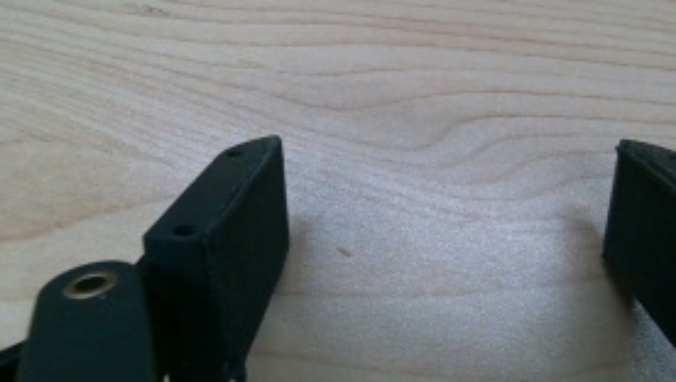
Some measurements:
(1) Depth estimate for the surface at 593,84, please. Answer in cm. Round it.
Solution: 12 centimetres
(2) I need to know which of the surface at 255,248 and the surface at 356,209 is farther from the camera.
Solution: the surface at 356,209
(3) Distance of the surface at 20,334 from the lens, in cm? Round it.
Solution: 11 centimetres
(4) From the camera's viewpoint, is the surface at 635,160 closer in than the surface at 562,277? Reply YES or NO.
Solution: YES
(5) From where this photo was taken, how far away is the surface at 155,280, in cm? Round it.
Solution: 7 centimetres
